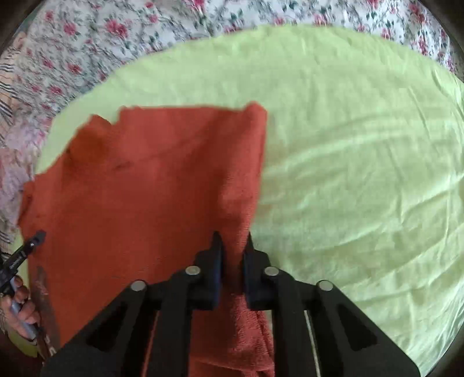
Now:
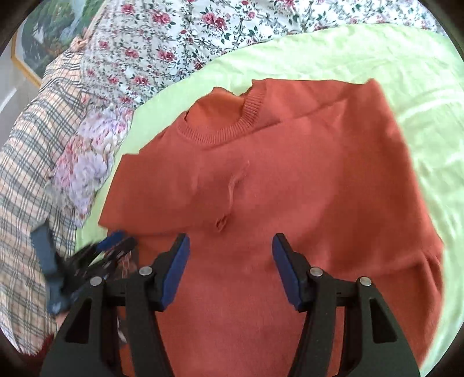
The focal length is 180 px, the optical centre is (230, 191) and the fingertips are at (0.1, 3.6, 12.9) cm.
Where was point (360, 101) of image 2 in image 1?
[222, 137]
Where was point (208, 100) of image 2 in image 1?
[81, 132]
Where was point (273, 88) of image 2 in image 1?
[136, 120]
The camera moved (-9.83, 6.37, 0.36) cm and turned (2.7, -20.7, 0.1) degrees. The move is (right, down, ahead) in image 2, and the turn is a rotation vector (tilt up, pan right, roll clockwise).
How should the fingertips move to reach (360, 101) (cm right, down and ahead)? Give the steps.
In image 1: (222, 137)
Lens distortion: too large to triangulate
Estimated depth ≈ 14.5 cm
Right of the camera ≈ 14.7 cm
Down from the camera ≈ -10.3 cm
From the fingertips = (right, down, depth) − fingertips = (14.7, -10.3, 14.5) − (0.1, 3.6, 12.9) = (14.6, -13.9, 1.6) cm
Is that point where the fingertips would close? no
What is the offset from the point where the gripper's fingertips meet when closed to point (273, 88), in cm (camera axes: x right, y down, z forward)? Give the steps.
In image 1: (136, 120)
Lens distortion: too large to triangulate
Estimated depth ≈ 20.6 cm
Right of the camera ≈ 5.8 cm
Down from the camera ≈ -13.8 cm
From the fingertips = (right, down, depth) − fingertips = (5.8, -13.8, 20.6) − (0.1, 3.6, 12.9) = (5.7, -17.4, 7.7) cm
Is that point where the fingertips would close? no
